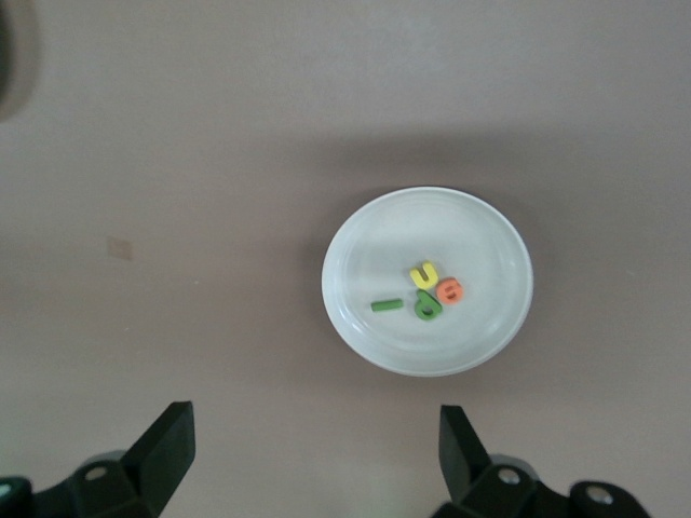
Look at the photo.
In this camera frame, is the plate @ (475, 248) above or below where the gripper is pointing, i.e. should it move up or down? Move the hand up.
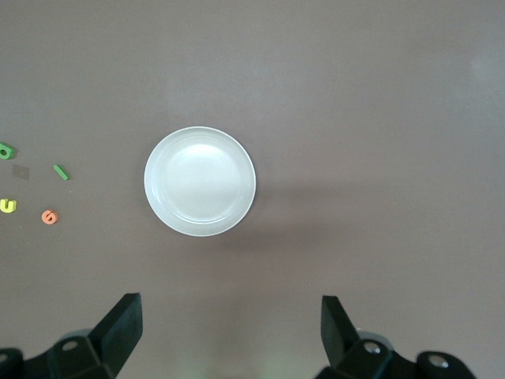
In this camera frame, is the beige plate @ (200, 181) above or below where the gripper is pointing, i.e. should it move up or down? Move the hand up.
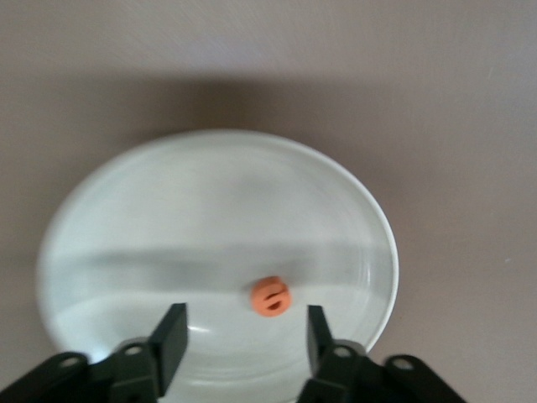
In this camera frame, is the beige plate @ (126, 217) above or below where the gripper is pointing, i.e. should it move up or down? Move the hand up.
